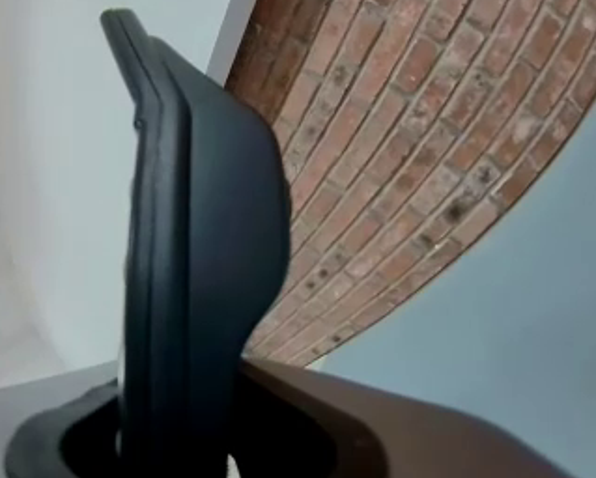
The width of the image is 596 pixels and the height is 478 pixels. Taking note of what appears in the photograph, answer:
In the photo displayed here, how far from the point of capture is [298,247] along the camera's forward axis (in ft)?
2.592

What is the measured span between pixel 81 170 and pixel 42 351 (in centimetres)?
364.3

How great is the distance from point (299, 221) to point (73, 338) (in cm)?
231.1

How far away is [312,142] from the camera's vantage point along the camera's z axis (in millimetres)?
639

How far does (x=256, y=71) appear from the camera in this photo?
1.936 ft

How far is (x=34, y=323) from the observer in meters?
2.545

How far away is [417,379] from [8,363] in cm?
444.4

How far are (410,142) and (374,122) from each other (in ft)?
0.269

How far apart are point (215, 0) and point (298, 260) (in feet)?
2.126

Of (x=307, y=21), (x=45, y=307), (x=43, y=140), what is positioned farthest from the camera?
(x=45, y=307)

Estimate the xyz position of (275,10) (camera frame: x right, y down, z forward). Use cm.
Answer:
(-1.6, -48.1, 50.9)

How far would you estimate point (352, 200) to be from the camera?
677 millimetres

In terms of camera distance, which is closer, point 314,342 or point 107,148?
point 107,148

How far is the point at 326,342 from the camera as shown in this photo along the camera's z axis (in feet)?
3.028

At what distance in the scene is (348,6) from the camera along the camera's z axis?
1.565ft

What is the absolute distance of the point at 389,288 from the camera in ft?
2.475

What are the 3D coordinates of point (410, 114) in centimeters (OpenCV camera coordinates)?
(23.1, -23.7, 55.2)

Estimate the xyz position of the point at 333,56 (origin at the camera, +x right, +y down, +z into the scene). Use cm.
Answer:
(9.1, -36.4, 53.6)

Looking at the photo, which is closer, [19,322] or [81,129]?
[81,129]

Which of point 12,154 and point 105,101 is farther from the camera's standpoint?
point 12,154

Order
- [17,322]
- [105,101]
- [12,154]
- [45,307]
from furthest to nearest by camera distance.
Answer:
[17,322], [45,307], [12,154], [105,101]

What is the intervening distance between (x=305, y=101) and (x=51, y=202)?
3.913ft

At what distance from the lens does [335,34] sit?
51.2 cm
